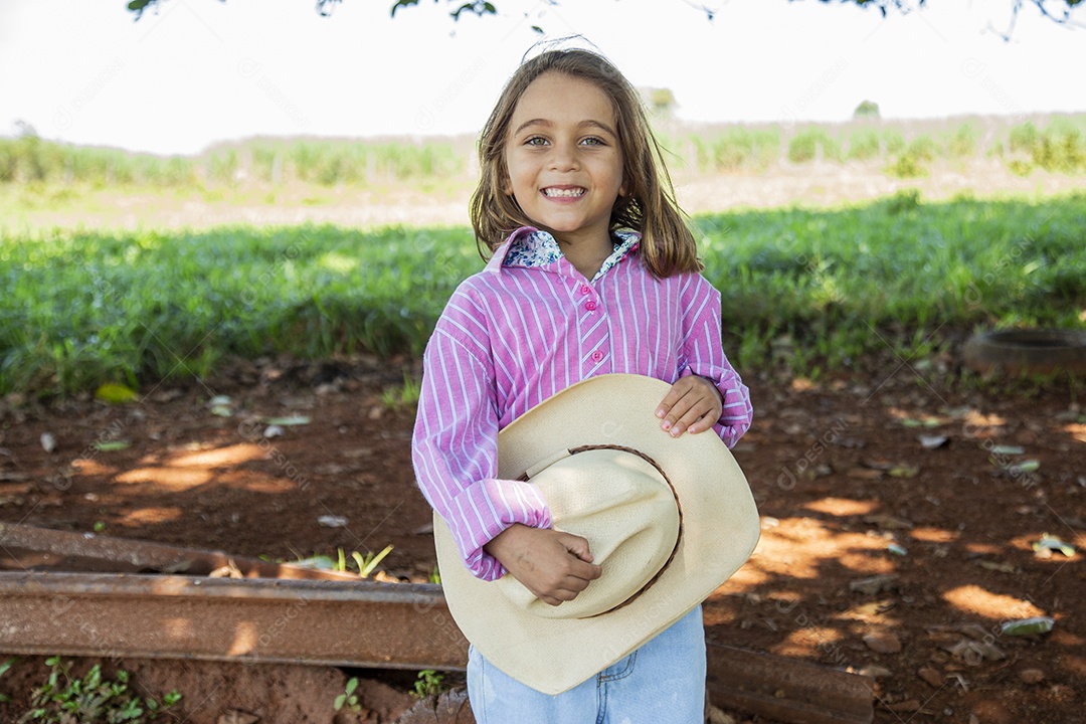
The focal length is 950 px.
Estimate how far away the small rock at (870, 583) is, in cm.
293.6
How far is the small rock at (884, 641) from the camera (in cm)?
263.1
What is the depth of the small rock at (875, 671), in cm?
249.8
